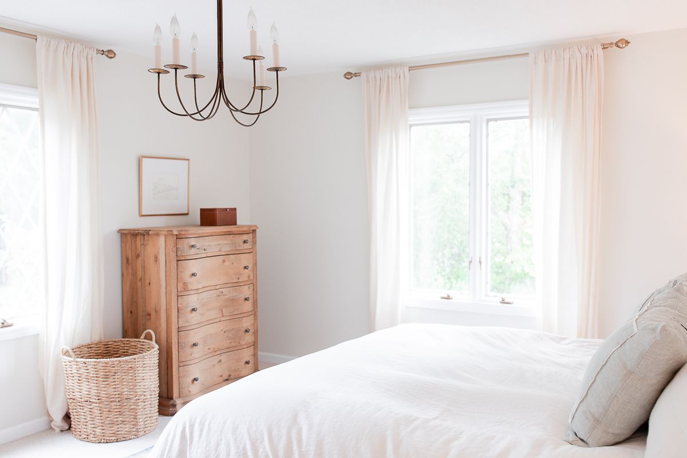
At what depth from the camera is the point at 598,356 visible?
1795 millimetres

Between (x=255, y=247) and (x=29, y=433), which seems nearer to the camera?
(x=29, y=433)

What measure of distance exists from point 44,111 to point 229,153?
1738mm

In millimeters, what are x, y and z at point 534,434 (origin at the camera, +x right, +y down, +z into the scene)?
(568, 610, 1729)

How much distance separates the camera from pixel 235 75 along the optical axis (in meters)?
5.03

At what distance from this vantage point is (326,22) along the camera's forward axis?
136 inches

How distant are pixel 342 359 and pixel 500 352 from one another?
0.74 m

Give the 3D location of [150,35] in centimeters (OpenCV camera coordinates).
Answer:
(-123, -124, 371)

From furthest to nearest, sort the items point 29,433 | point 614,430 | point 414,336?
point 29,433
point 414,336
point 614,430

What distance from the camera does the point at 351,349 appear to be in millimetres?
2719

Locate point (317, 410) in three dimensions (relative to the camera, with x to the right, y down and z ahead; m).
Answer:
(-0.09, 0.61, 1.94)

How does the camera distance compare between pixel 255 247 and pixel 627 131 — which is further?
pixel 255 247

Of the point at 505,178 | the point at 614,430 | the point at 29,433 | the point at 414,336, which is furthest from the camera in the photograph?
the point at 505,178

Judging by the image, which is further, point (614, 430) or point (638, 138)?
point (638, 138)

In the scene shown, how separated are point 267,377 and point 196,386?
196 centimetres

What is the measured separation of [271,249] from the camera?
5199 mm

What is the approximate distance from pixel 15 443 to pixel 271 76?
10.9ft

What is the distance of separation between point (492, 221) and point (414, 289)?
2.69 ft

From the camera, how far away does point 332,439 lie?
1.83 m

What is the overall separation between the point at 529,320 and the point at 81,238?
308 cm

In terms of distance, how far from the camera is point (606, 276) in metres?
3.86

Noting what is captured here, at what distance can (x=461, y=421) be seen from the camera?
187 centimetres

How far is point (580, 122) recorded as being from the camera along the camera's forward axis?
380 centimetres
